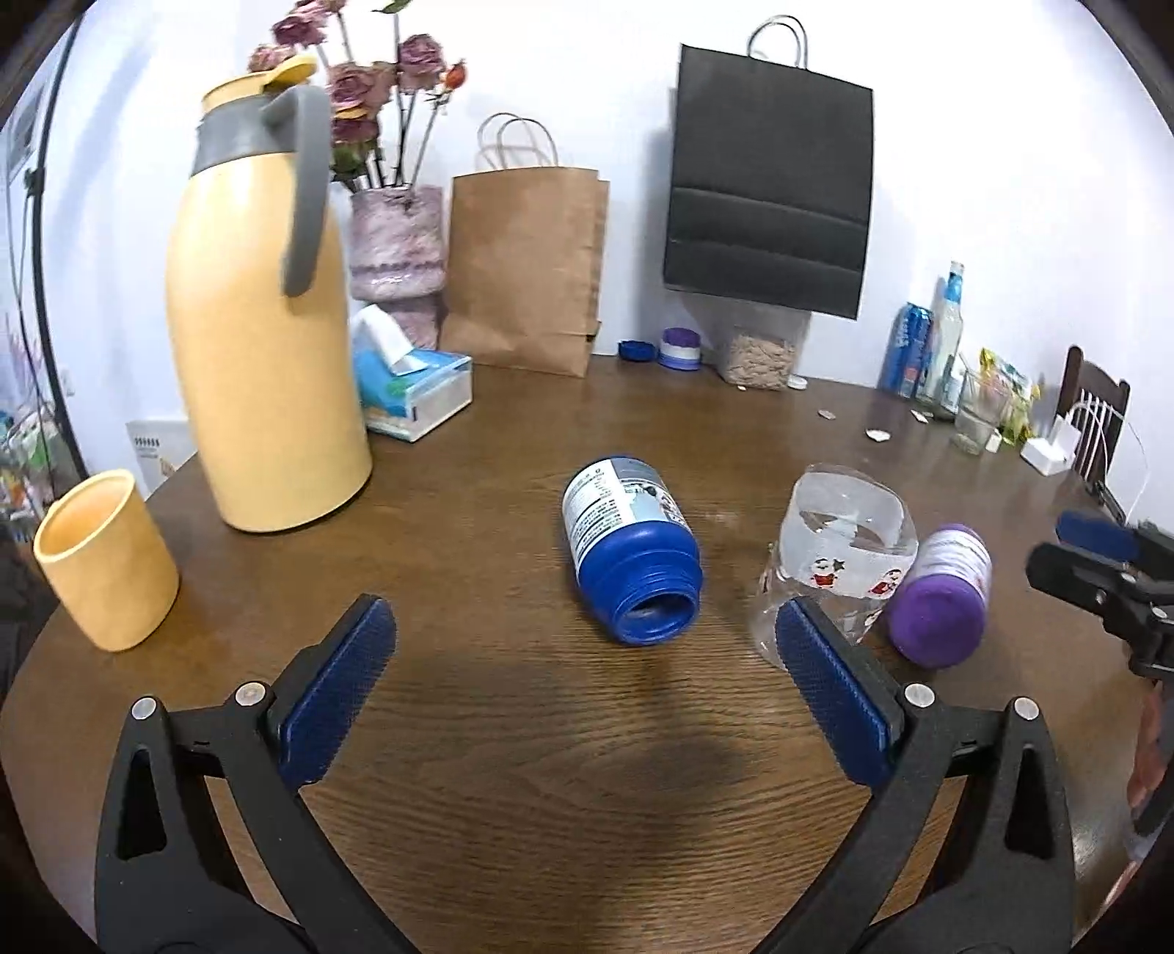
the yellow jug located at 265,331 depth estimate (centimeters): 20.3
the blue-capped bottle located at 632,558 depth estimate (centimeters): 19.6
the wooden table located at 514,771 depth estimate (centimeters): 15.5
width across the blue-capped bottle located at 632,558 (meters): 0.058
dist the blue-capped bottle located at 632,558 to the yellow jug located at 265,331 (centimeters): 23.5
